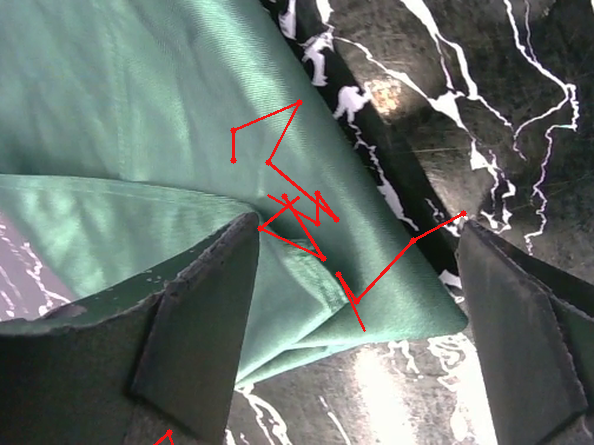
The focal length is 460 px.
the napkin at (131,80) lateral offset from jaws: Left: 99mm
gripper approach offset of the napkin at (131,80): 80mm
